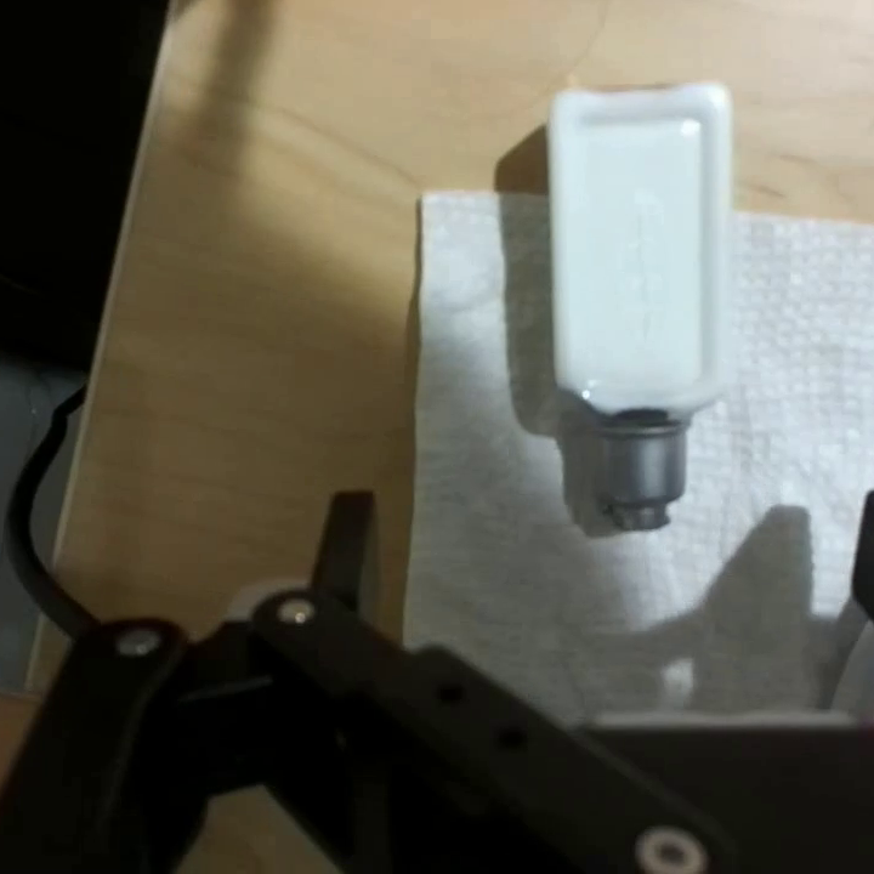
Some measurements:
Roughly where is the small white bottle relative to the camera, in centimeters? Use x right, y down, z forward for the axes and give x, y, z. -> (3.2, -3.3, 15.5)
